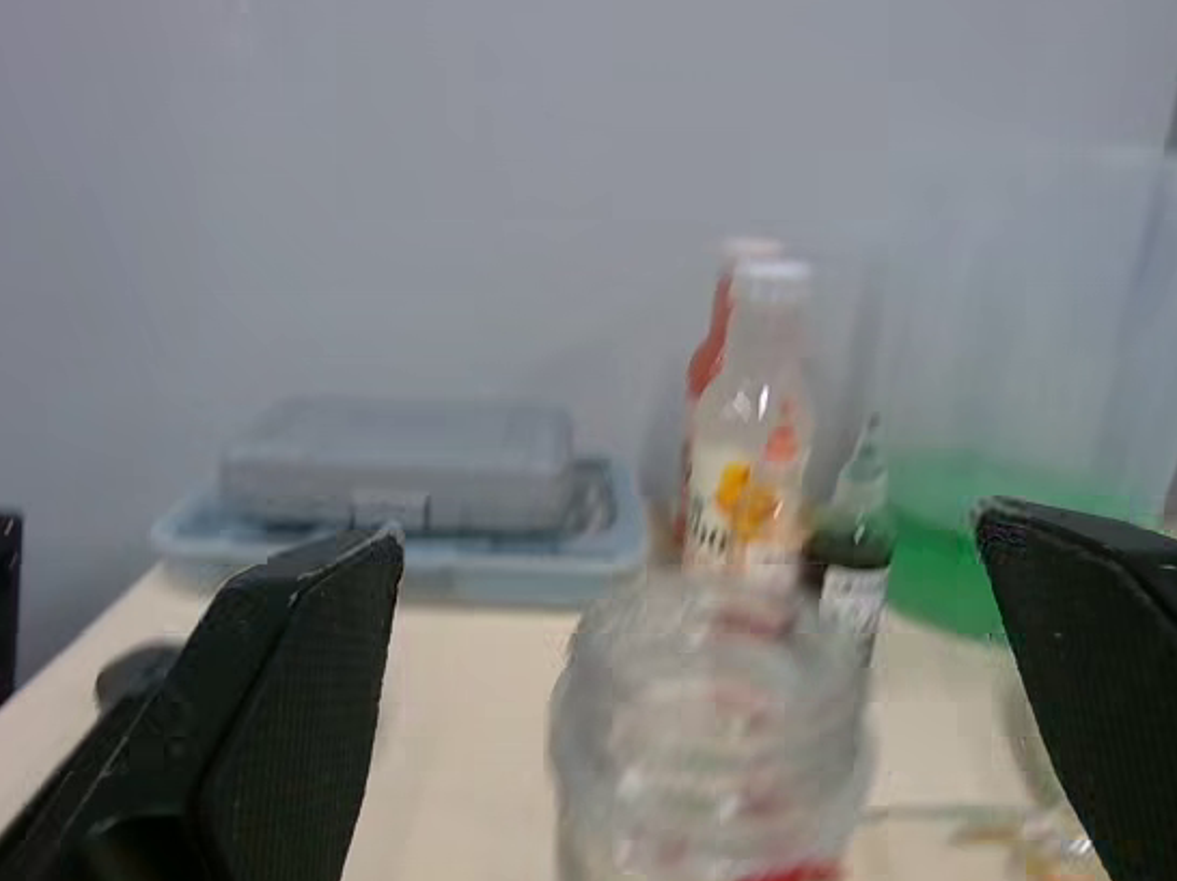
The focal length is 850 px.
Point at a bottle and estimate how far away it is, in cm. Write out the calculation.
Location: (753, 416)
Opposite edges: (739, 574), (767, 261)
Apparent span = sqrt((767 - 739)^2 + (574 - 261)^2) = 314 px
Real span: about 15.5 cm
Distance from the camera = focal length * real span / apparent span = 850 * 15.5 / 314 = 42.0 cm
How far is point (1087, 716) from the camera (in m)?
0.080
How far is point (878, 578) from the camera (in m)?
0.392
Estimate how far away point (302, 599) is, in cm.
7.3
